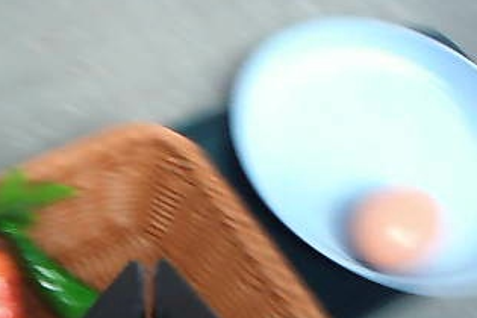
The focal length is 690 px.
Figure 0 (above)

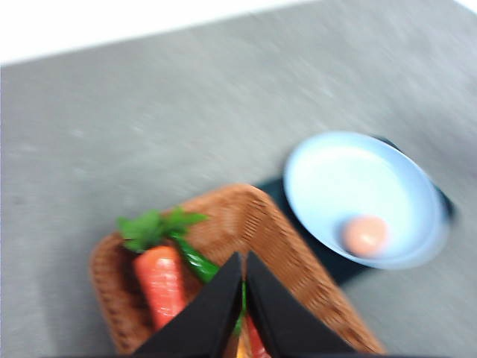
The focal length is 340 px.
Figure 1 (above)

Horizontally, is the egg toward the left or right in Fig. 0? right
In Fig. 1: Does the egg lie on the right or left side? right
